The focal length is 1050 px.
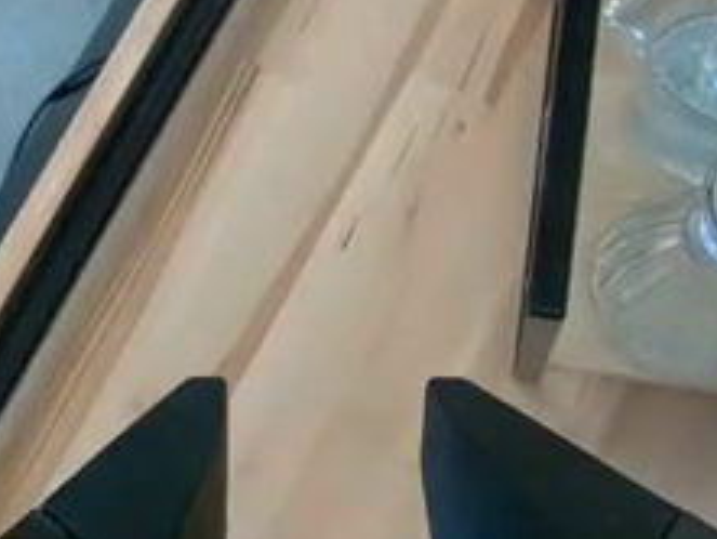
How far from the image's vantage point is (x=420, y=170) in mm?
502

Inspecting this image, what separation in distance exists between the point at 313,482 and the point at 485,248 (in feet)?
0.433

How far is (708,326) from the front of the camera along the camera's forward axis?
43.1cm

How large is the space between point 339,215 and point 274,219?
0.102 ft

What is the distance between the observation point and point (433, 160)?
0.502m

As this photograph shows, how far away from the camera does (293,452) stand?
1.571 ft

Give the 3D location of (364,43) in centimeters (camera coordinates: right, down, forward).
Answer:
(0.2, -11.1, 51.7)

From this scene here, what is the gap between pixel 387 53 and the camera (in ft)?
1.689

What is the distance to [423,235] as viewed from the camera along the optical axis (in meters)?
0.495

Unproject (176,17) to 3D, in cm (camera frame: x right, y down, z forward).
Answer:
(-9.2, -12.5, 51.5)

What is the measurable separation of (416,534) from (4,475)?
0.638 ft

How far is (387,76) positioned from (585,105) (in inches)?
8.25

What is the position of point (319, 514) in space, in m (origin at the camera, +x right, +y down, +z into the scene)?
(-0.019, 0.109, 0.473)

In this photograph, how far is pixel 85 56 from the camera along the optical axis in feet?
4.818

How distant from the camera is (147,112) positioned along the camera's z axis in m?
0.509

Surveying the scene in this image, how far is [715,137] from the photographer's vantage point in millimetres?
381

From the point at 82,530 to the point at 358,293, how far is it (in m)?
0.423

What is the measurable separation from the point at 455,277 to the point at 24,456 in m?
0.220
